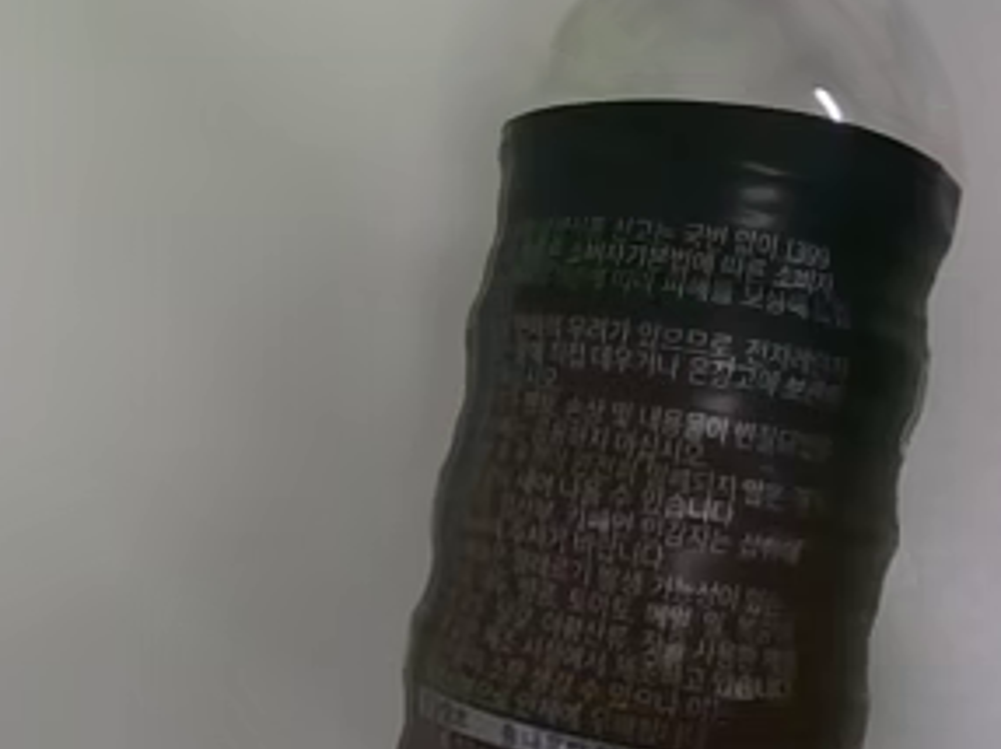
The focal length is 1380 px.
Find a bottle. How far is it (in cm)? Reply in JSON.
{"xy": [666, 551], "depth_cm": 17.8}
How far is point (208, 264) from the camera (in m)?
0.261
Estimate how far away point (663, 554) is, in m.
0.178
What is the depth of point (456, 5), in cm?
25.4
